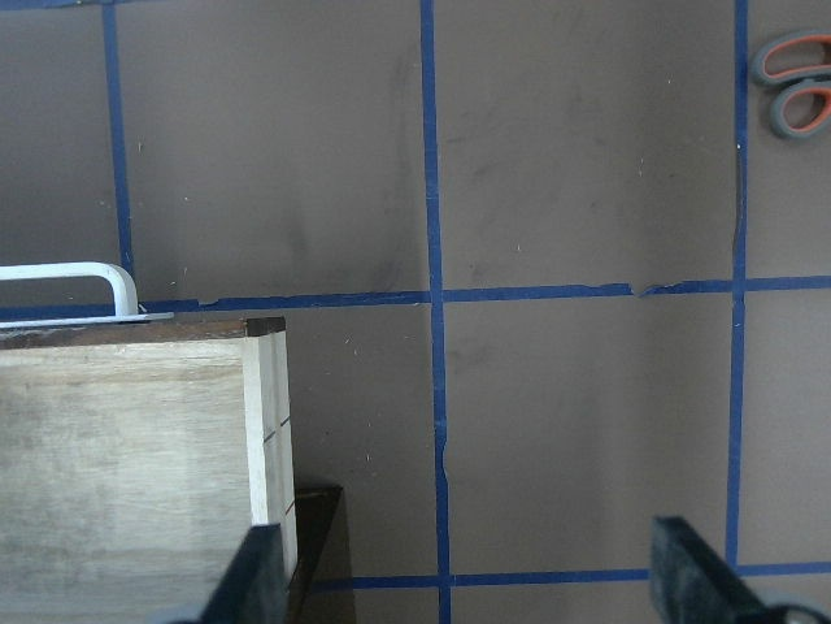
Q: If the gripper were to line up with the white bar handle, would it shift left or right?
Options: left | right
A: left
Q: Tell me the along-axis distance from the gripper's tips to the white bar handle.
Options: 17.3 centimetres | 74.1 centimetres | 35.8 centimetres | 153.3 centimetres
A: 17.3 centimetres
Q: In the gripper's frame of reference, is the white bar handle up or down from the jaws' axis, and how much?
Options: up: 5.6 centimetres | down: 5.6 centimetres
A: up: 5.6 centimetres
